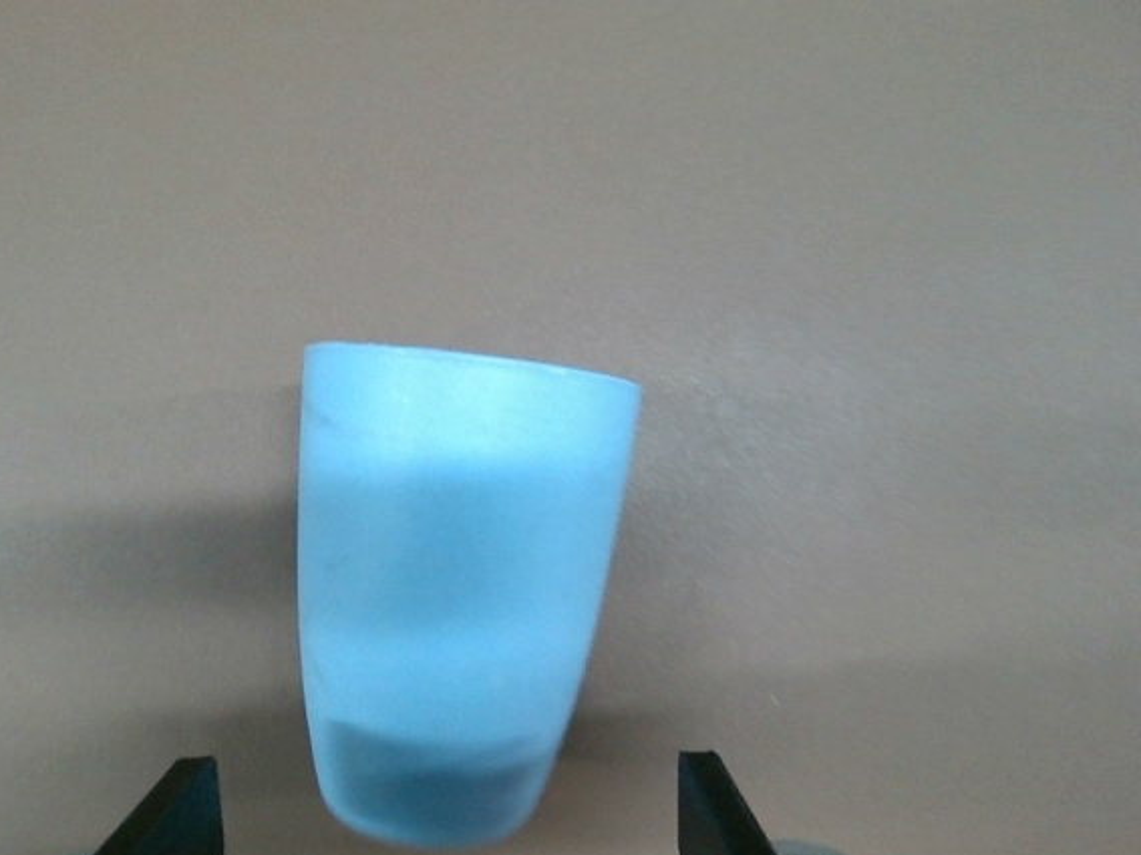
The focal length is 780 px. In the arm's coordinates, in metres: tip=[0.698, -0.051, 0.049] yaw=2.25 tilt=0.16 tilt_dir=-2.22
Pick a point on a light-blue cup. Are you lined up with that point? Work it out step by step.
Light-blue cup: at (463, 477)
Going straight down, the gripper lands at: (450, 769)
Offset right in the picture ≈ 0.006 m
Offset up in the picture ≈ 0.061 m
Picture right, in the arm's axes = (cos(yaw), sin(yaw)) = (cos(2.25), sin(2.25)) = (-0.628, 0.778)
Picture up, in the arm's axes = (-sin(yaw), cos(yaw)) = (-0.778, -0.628)
Move = offset right × picture right + offset up × picture up = 0.006 × (-0.628, 0.778) + 0.061 × (-0.778, -0.628) = (-0.051, -0.034) m
New position = tip + move = (0.698, -0.051) + (-0.051, -0.034) = (0.647, -0.085) m
Distance to move = √((-0.051)² + (-0.034)²) = 0.061 m
Lined up (within 0.02 m)? 0.061 ≥ 0.02, so no
